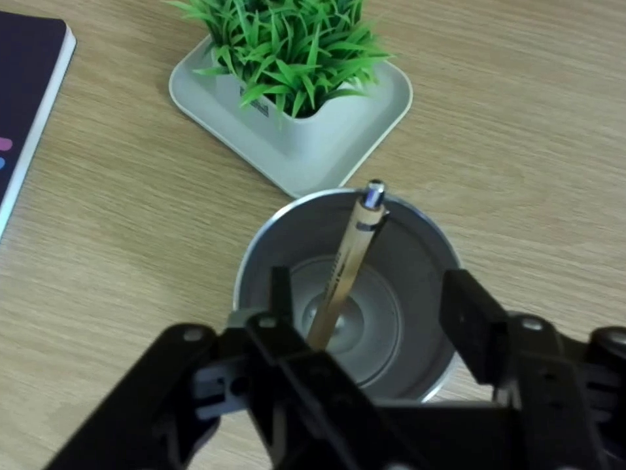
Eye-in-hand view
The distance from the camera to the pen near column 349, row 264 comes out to 182 millimeters.
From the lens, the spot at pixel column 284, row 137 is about 294 millimeters away.
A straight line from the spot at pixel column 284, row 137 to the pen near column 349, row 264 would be 137 millimeters long.
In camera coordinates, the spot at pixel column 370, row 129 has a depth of 307 millimeters.
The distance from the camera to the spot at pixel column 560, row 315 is 286 millimeters.
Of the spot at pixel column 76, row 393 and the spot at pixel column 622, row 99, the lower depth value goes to the spot at pixel column 76, row 393.
